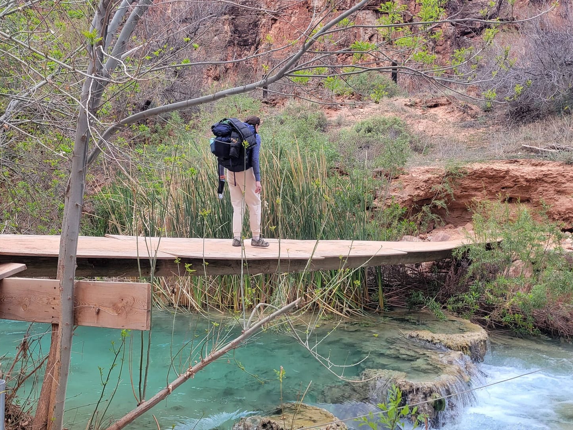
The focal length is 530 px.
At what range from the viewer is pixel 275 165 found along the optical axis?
19.0ft

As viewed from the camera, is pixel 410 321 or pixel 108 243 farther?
pixel 410 321

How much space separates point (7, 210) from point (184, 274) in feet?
10.5

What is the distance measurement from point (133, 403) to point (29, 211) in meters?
2.82

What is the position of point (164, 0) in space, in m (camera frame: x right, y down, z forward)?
(-0.86, -1.51, 3.69)

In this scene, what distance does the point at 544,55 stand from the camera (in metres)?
10.3

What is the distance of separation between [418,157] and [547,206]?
3010 millimetres

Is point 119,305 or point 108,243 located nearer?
point 119,305

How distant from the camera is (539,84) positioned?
10.2m

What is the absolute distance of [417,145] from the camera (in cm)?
1055

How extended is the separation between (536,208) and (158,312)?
5.63 meters

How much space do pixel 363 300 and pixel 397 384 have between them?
2.44m

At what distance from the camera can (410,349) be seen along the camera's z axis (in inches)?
187

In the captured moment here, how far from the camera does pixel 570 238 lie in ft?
22.5

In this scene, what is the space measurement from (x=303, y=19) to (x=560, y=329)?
9.75 metres

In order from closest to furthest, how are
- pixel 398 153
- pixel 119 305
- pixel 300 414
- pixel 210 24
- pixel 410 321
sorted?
pixel 119 305, pixel 300 414, pixel 410 321, pixel 398 153, pixel 210 24

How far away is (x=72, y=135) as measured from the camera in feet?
14.4

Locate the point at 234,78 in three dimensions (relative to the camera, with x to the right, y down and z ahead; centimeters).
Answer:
(-150, -393, 1518)

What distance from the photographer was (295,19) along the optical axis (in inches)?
532

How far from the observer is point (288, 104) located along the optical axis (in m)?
13.6

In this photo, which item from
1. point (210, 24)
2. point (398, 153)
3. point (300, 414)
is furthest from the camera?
point (210, 24)

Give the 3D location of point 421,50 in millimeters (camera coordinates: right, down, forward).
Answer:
(620, -755, 2464)

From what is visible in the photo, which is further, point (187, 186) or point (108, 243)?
point (187, 186)
